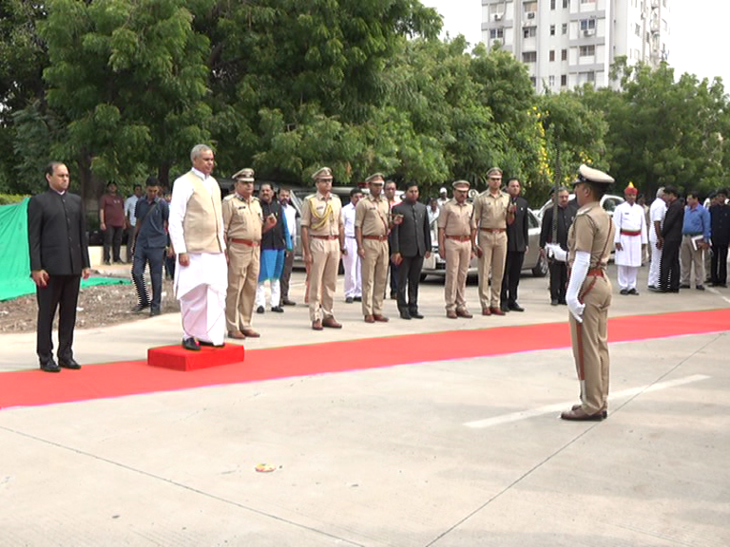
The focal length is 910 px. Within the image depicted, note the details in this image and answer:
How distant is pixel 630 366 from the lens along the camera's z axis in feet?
29.5

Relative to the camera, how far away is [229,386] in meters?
7.68

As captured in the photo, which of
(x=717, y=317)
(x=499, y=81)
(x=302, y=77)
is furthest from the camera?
(x=499, y=81)

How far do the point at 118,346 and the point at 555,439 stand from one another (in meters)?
5.54

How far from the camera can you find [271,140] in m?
20.3

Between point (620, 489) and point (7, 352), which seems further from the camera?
point (7, 352)

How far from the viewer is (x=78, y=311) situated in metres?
13.4

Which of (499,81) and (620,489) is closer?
(620,489)

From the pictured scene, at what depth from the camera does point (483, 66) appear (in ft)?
115

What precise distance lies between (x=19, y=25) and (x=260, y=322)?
15100mm

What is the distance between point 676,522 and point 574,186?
292cm

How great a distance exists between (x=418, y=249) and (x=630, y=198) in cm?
568

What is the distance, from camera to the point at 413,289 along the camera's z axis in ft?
41.8

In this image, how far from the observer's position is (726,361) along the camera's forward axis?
30.6ft

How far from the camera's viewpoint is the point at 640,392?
25.2ft

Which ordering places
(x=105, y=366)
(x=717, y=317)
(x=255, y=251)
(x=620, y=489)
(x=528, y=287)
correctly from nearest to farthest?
(x=620, y=489)
(x=105, y=366)
(x=255, y=251)
(x=717, y=317)
(x=528, y=287)

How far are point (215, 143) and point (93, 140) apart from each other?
274 cm

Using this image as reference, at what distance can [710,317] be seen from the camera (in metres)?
13.1

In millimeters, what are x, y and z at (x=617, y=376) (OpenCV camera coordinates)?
(2347, 959, 8422)

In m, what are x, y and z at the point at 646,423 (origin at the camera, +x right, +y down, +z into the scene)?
(2.06, 1.09, 6.62)

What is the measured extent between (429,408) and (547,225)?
847cm

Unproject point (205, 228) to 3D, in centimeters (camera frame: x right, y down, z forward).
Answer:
(-152, -43, 866)
